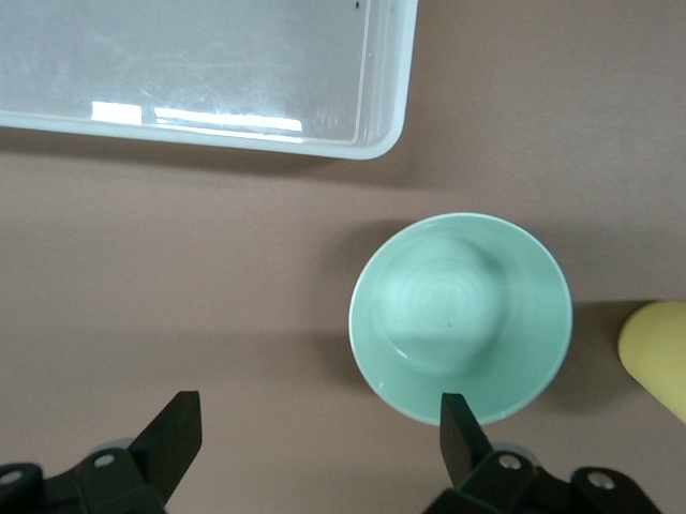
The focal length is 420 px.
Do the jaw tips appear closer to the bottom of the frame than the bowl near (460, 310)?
yes
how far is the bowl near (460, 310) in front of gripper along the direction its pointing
about 106 mm
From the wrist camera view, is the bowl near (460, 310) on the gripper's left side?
no
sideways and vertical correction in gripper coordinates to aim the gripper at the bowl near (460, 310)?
right by 84 mm; up by 22 mm
